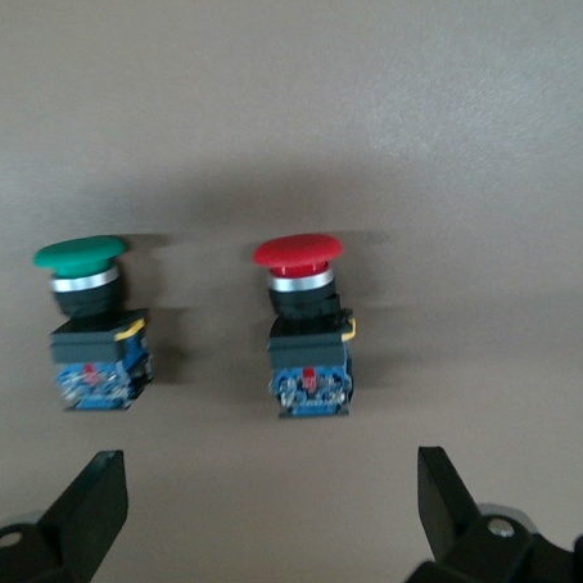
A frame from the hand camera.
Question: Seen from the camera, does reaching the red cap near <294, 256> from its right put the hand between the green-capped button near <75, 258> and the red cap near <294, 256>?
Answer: No

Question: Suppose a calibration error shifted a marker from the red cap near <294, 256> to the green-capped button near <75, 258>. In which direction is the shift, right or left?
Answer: Left

